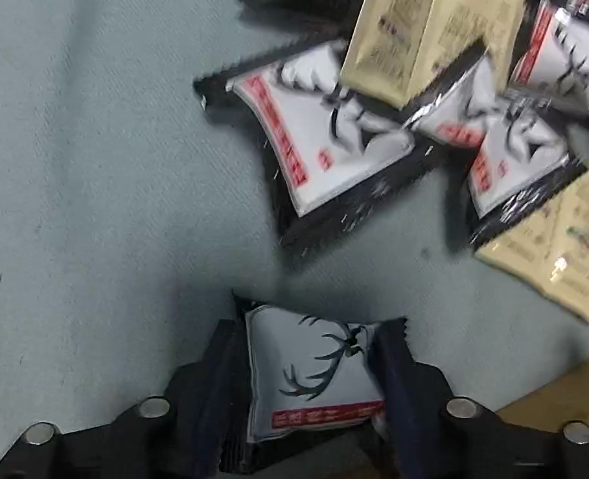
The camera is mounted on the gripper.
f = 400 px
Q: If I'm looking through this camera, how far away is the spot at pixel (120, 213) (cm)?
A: 11.9
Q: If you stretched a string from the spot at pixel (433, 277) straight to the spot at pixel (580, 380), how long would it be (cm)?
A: 9.4
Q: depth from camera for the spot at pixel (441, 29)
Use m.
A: 0.127
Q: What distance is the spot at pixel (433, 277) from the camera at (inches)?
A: 5.5
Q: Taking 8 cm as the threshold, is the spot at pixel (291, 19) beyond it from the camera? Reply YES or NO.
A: YES.
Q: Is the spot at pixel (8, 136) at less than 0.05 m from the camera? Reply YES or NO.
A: NO.
